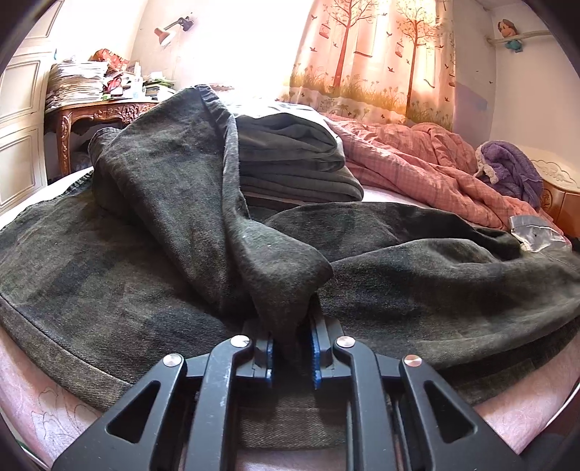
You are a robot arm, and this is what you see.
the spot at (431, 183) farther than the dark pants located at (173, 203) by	306 mm
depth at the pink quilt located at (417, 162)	503 mm
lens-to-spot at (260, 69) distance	1029 mm
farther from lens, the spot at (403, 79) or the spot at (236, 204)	the spot at (403, 79)
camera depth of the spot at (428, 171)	486 mm
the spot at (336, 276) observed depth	126 mm
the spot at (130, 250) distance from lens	128 mm
